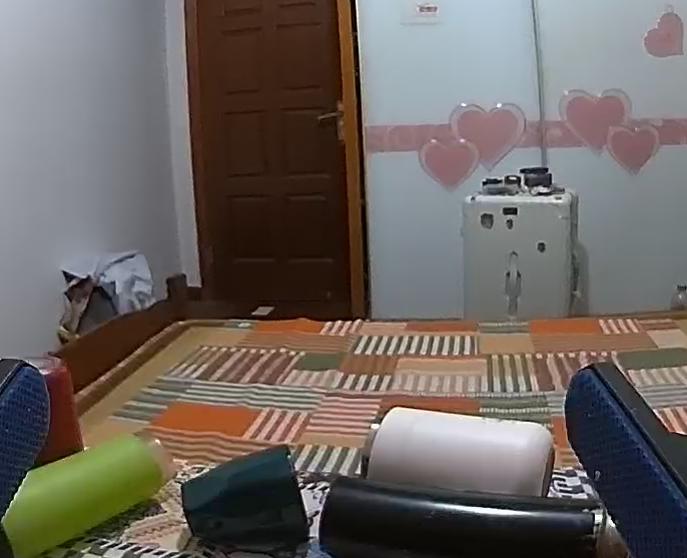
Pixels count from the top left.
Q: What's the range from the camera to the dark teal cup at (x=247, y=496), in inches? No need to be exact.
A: 17 in
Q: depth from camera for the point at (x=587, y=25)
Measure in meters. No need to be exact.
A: 2.08 m
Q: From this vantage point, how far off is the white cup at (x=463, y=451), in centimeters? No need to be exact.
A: 44 cm
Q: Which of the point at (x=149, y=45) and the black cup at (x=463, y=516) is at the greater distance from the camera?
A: The point at (x=149, y=45)
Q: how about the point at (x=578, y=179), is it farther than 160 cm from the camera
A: Yes
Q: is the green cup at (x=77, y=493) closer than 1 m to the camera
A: Yes
